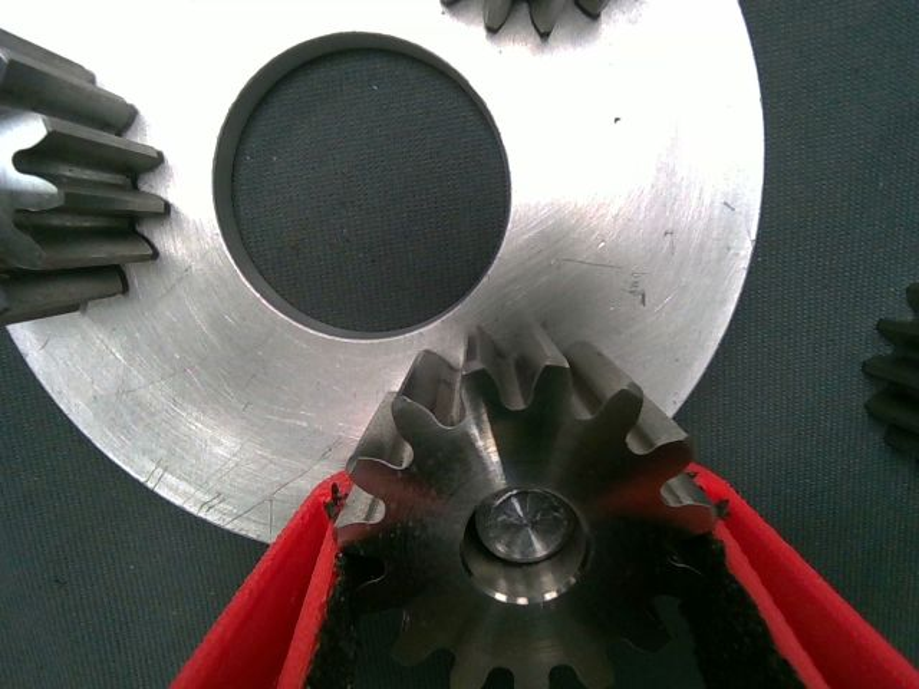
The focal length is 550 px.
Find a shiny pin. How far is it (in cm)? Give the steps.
Position in the image: (524, 528)
Edge pixels: (483, 544), (570, 507)
Apparent size = sqrt((570 - 483)^2 + (544 - 507)^2) = 95 px
Physical size ≈ 1.3 cm
Distance = focal length * physical size / apparent size = 550 * 1.3 / 95 = 7.5 cm
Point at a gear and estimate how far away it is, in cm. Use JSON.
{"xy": [524, 458], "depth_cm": 6.9}
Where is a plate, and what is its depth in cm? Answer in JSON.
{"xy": [632, 216], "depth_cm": 9.8}
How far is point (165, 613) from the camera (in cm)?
12.0
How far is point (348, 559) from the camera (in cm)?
7.3
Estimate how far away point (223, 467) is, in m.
0.107
